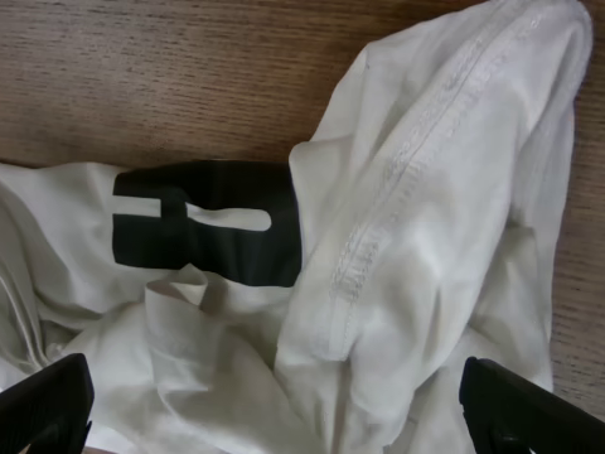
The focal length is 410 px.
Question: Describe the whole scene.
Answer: A crumpled piece of white fabric, which looks like a garment, lies on a dark brown wood-grain surface. A black patch with white markings is on the left part of the fabric, and a line of stitching runs along a fold on the right. Two dark gripper fingertips reach in from the bottom corners.

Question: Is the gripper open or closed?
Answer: The gripper is open, with its two dark fingers set wide apart.

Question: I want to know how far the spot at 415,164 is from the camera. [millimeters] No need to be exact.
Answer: 114 millimetres

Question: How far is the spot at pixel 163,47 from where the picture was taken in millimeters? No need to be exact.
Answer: 157 millimetres

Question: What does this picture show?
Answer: It shows a rumpled white cloth with a black and white patch on a brown wooden surface, seen from just above by a gripper's camera.

